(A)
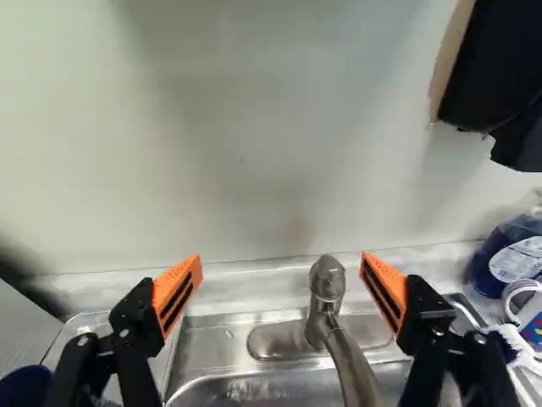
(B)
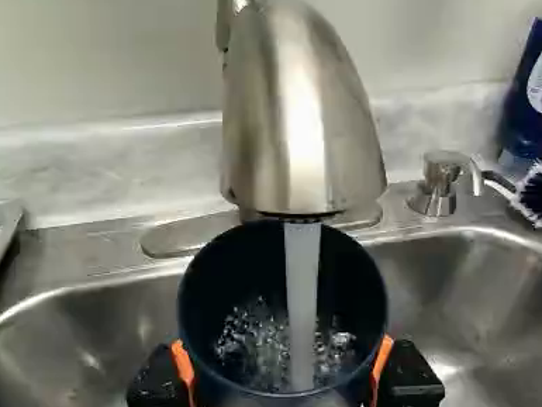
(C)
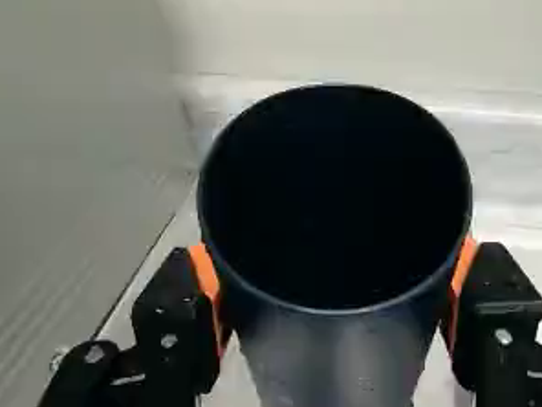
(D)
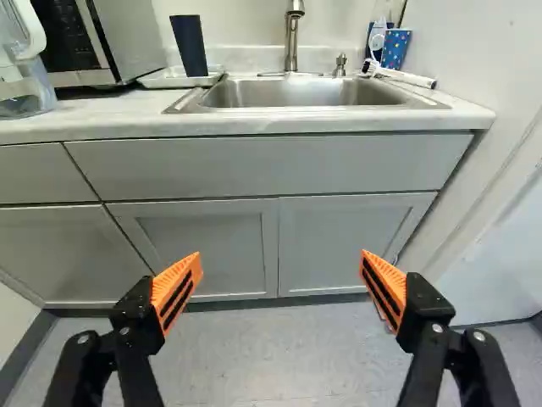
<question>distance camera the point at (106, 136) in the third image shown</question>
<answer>about 27.9 centimeters</answer>
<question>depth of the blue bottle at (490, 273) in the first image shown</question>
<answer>about 35.7 centimeters</answer>
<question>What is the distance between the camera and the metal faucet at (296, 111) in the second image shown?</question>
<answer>about 10.2 centimeters</answer>
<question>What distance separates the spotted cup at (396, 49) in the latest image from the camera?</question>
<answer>about 69.3 centimeters</answer>
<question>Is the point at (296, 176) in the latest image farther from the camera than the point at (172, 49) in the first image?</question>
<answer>yes</answer>
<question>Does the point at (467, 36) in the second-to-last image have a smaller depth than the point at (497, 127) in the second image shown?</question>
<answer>yes</answer>
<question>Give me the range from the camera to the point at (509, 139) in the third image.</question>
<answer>about 32.3 centimeters</answer>
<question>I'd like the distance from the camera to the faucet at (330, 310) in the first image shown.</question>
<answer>about 27.0 centimeters</answer>
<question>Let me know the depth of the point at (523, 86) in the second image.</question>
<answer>about 39.9 centimeters</answer>
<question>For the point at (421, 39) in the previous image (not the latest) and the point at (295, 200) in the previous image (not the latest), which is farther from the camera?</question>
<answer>the point at (421, 39) in the previous image (not the latest)</answer>
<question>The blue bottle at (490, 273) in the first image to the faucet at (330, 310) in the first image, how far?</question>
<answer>about 32.7 centimeters</answer>
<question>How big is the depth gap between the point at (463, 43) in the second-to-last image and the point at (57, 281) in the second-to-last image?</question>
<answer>about 4.8 centimeters</answer>
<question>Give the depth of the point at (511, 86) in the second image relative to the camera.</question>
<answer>about 42.2 centimeters</answer>
